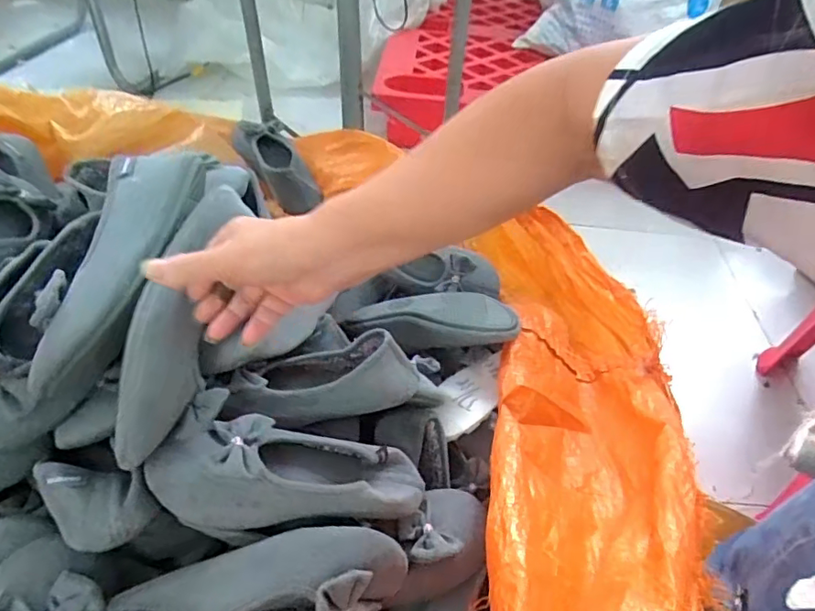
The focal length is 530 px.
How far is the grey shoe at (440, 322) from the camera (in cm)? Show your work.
Edges: (342, 328), (515, 313)
Real size parallel to the image plane ≈ 23.3 cm
Size in pixels = √((515 - 342)² + (328 - 313)²) = 174 px
Depth = focal length · real size / size in pixels = 530 · 23.3 / 174 = 71.0 cm
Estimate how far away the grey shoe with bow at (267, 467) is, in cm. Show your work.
Edges: (145, 483), (411, 462)
Real size parallel to the image plane ≈ 23.5 cm
Size in pixels = √((411 - 145)² + (483 - 462)²) = 267 px
Depth = focal length · real size / size in pixels = 530 · 23.5 / 267 = 46.6 cm
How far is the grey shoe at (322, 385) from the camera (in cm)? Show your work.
Edges: (224, 415), (410, 361)
Real size parallel to the image plane ≈ 20.1 cm
Size in pixels = √((410 - 224)² + (415 - 361)²) = 194 px
Depth = focal length · real size / size in pixels = 530 · 20.1 / 194 = 54.9 cm
